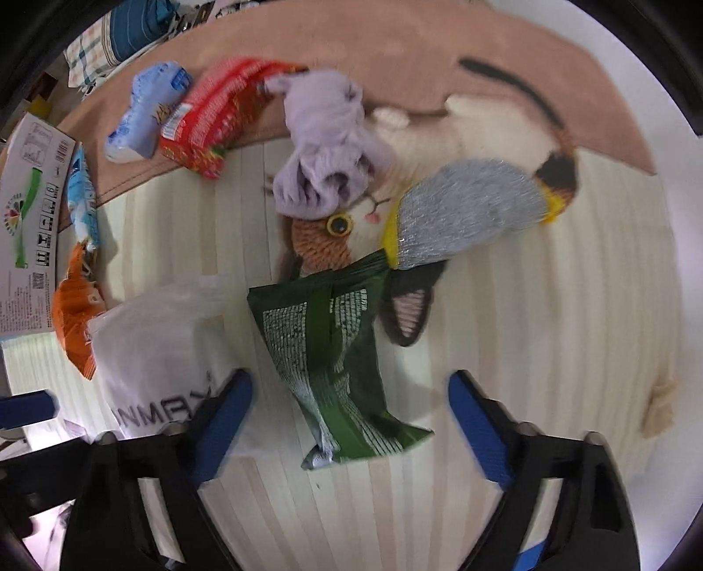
Tell me the distance from the viewpoint to the spot at pixel (292, 220).
Answer: It's 7.9 inches away.
Compute the depth of the spot at pixel (425, 334) in camera coordinates.
Answer: Its depth is about 8.1 inches.
The striped tabletop near (527, 352) is how far from the cat-shaped knitted mat near (325, 242)?
Answer: My estimate is 7.9 inches.
